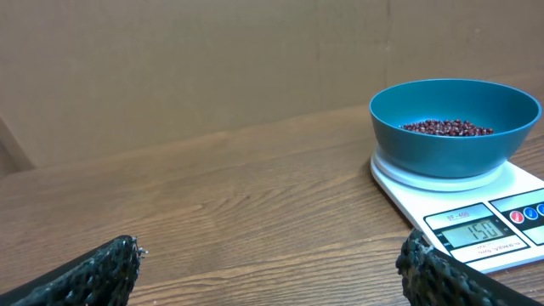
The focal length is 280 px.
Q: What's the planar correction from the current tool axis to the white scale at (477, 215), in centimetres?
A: right by 20.6 / down by 10.5
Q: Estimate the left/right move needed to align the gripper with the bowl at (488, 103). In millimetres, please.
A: right by 271
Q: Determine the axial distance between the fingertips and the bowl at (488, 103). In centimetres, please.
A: 26.9
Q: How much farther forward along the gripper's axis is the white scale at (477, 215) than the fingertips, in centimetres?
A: 15.0
